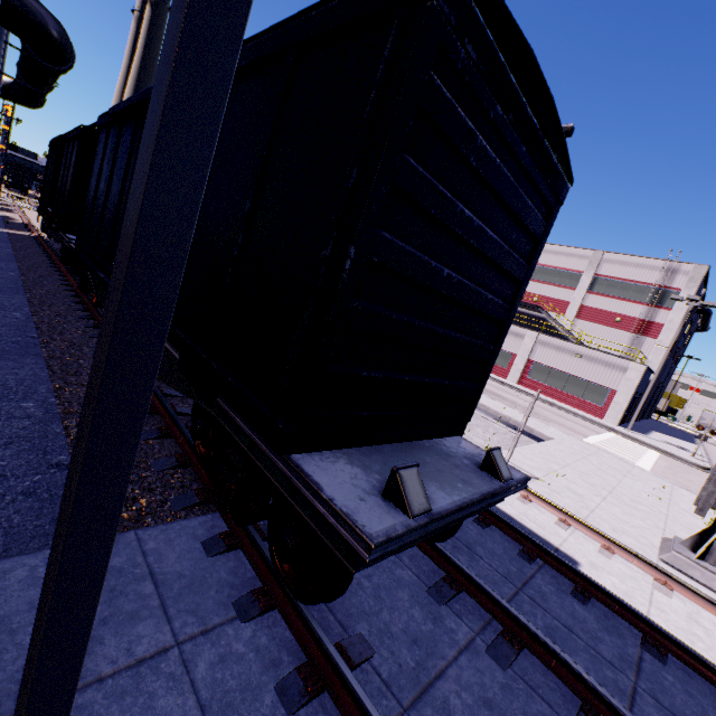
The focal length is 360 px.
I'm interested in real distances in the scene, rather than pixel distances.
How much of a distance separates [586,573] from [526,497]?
194 centimetres

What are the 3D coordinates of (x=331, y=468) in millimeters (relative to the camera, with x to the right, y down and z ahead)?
(-205, 857, 2785)

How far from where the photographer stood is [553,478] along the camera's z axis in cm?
940

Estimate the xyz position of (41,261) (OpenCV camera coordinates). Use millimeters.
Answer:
(-12208, -3738, 13828)

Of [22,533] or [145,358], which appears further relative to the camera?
[22,533]

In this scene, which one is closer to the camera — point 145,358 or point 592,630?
point 145,358

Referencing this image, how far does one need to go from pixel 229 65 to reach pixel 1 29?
17.0 m

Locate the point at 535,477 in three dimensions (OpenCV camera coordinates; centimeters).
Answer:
(445, 299, 899)

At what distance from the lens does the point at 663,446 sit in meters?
24.3

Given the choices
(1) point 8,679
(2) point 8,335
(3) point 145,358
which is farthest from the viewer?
(2) point 8,335

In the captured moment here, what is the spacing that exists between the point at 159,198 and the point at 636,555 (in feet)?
27.6

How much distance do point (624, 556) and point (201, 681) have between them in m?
7.03

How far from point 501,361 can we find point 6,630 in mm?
35310

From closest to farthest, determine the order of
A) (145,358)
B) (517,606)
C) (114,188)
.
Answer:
(145,358) → (517,606) → (114,188)

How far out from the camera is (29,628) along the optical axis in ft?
7.88

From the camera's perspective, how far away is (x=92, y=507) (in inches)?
54.9

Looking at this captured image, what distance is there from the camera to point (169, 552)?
3.33 m

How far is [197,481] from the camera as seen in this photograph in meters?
4.46

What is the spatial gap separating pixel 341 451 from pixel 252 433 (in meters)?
0.79

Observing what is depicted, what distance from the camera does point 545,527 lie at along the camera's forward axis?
21.2 feet

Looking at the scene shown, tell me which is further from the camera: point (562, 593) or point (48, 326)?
point (48, 326)

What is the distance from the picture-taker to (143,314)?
4.19 feet

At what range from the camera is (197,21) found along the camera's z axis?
3.58ft
